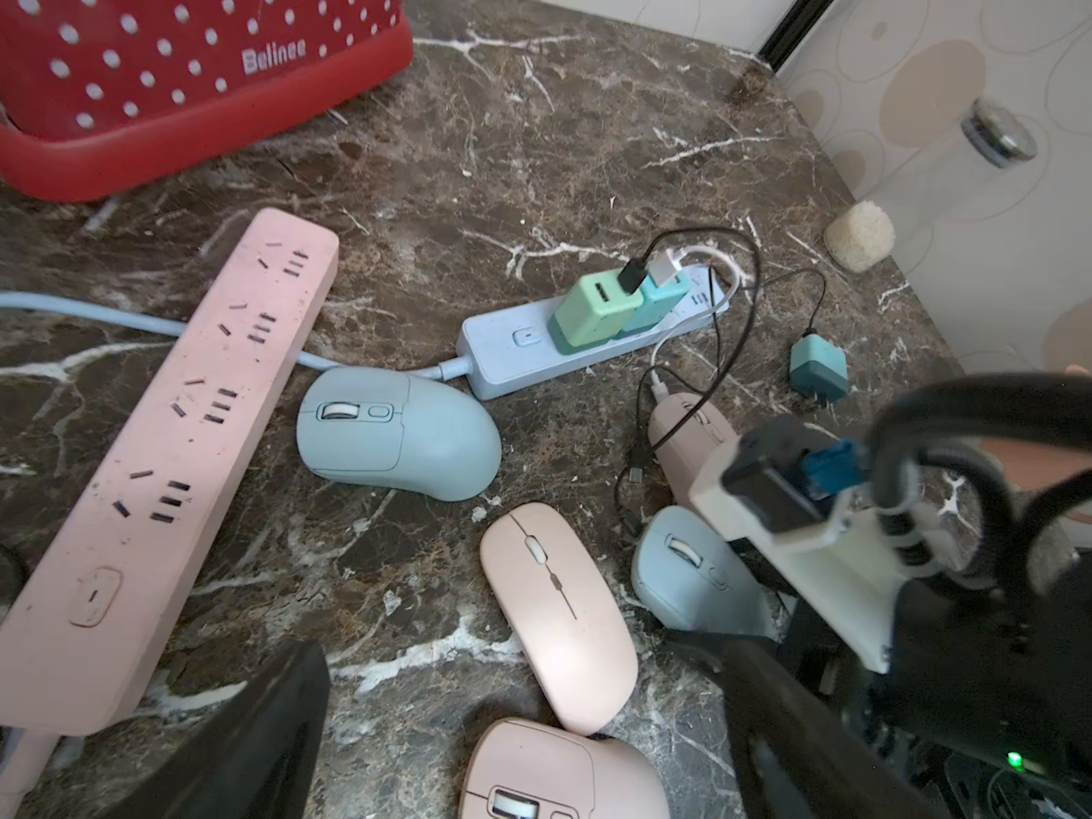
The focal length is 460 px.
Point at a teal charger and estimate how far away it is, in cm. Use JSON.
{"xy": [818, 362], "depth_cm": 39.1}
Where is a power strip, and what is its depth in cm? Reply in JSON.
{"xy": [63, 672], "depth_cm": 15.3}
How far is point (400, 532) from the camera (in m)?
0.246
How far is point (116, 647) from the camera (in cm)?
16.1
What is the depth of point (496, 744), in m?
0.206
